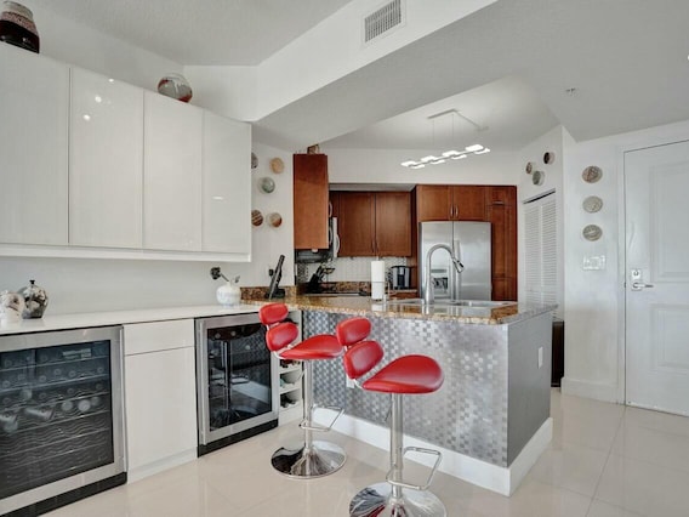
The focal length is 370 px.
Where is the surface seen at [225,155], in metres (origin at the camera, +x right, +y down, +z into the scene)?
(-0.94, -0.81, 2.91)

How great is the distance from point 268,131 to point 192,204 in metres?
1.01

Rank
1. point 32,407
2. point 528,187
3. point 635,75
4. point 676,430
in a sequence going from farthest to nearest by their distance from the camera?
point 528,187
point 676,430
point 635,75
point 32,407

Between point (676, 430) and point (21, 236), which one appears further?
point (676, 430)

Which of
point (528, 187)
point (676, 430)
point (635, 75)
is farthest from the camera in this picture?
point (528, 187)

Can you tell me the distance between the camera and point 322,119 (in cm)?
300

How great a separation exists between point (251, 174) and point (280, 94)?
83 cm

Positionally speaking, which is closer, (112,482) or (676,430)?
(112,482)

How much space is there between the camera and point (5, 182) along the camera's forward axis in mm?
1964

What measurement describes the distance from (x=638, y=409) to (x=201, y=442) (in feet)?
11.6

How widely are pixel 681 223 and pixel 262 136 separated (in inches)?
144

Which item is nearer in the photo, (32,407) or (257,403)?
(32,407)

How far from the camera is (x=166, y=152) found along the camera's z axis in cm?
257

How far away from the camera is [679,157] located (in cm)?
304

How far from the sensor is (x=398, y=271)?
524cm

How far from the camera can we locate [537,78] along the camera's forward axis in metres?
2.31

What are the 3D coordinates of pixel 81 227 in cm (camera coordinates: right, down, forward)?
(-157, -19, 222)

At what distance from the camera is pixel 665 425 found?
9.23 ft

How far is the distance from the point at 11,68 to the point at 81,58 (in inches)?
24.3

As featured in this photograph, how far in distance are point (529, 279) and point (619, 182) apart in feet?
5.55

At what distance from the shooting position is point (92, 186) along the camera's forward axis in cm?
226

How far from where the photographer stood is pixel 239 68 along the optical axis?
3.08m

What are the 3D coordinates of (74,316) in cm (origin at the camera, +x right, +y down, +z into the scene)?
(-165, 35, 228)
